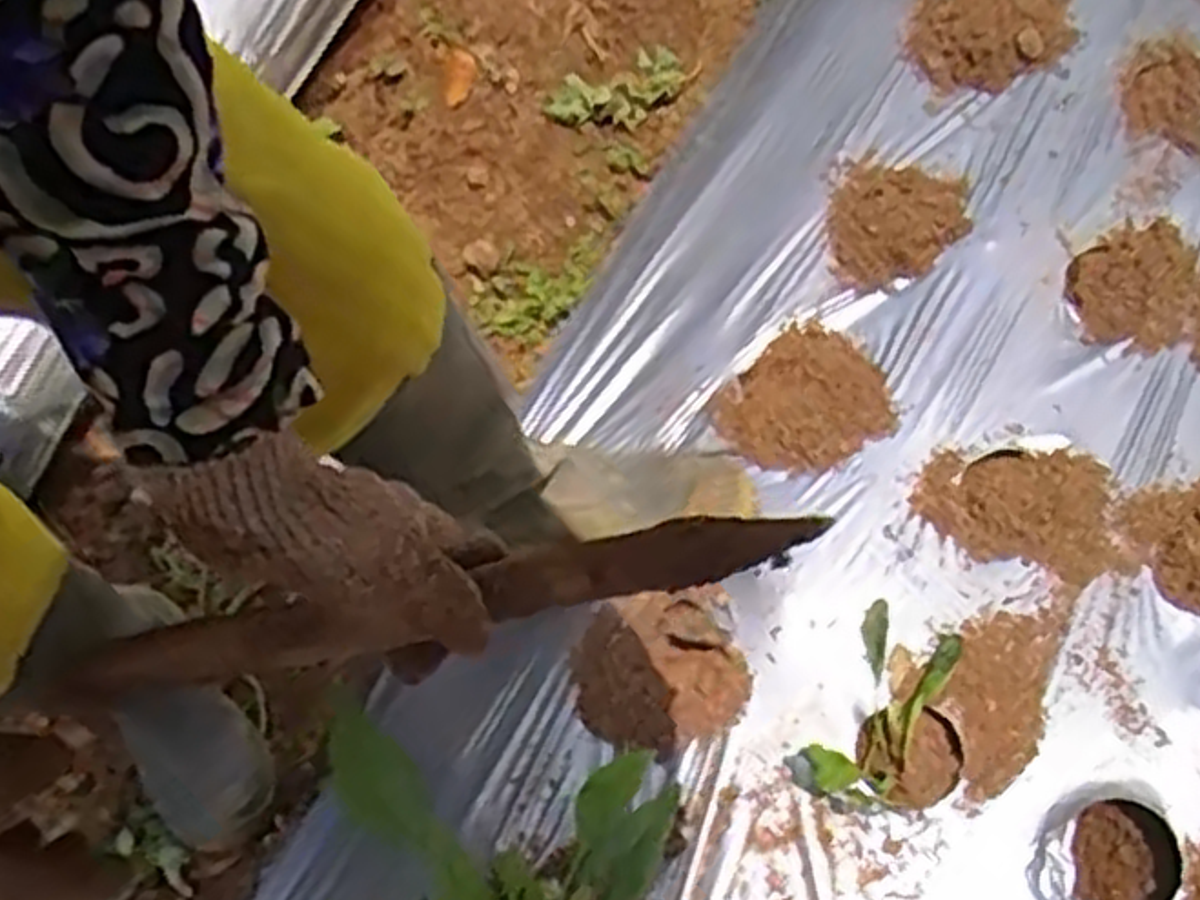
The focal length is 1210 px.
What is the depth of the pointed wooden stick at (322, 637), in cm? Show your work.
Edges: (58, 683), (832, 523)
Real span ≈ 34.2 cm
Apparent span = √((832 - 58)² + (683 - 523)²) = 790 px
Depth = focal length × real span / apparent span = 1210 × 34.2 / 790 = 52.4 cm
